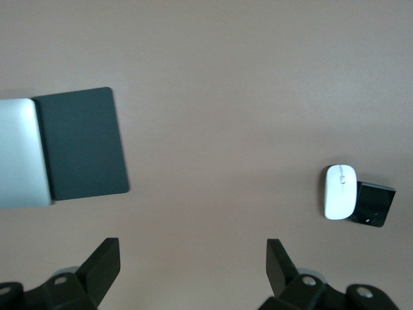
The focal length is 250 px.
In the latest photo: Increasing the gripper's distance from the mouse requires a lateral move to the left.
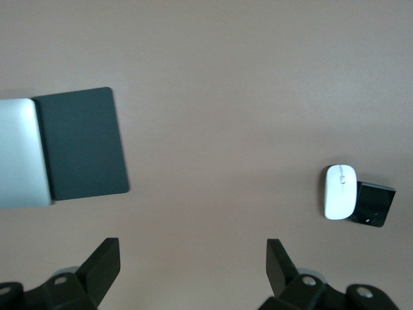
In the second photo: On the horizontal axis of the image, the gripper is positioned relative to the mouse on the left.
